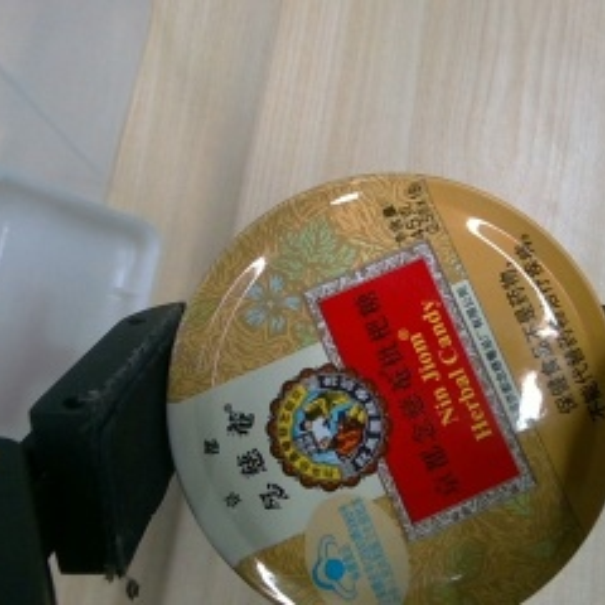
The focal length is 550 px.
**Planning a pinch grasp on the round emblem at (328, 424): how wide is it?**
0.017 meters

**How far does the camera sit from the red rectangular panel at (422, 389)?**
0.078 meters

**Camera distance of the round emblem at (328, 424)?**
0.078 meters

